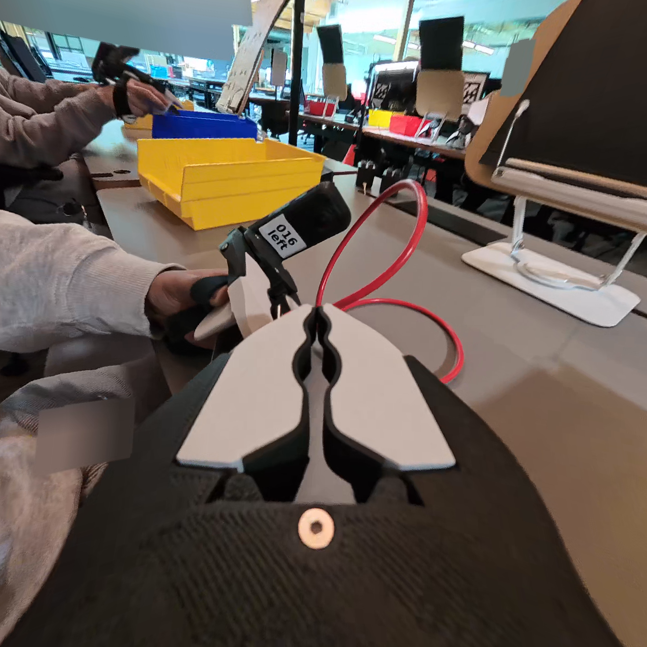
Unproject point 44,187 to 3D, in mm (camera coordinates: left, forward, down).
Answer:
(787, 818, -382)

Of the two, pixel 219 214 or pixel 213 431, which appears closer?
pixel 213 431

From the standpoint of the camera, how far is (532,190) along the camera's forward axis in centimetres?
39.0

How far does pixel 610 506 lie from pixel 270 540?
0.923 feet

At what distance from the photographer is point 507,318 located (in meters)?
0.388

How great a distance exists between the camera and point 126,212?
51.7 centimetres

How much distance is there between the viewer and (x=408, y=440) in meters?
0.070

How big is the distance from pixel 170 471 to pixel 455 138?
249.1 cm

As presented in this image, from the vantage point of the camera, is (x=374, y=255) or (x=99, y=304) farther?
(x=374, y=255)

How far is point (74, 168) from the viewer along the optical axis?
0.830m

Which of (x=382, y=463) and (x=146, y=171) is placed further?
(x=146, y=171)

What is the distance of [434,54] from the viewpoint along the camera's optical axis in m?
1.706

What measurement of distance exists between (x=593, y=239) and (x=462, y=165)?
198.7 centimetres

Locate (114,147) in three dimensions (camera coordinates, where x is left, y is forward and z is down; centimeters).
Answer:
(61.0, 85.1, -51.1)

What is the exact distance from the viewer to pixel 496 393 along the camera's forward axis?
28.1 centimetres

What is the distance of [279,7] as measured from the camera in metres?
0.961

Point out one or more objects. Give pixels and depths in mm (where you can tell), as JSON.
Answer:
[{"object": "yellow bin", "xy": [232, 178], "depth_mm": 473}, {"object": "white stand", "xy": [552, 288], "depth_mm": 457}, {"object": "red cord", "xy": [422, 215]}, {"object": "blue bin", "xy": [202, 125], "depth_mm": 803}]

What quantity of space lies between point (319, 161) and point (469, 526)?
0.622m
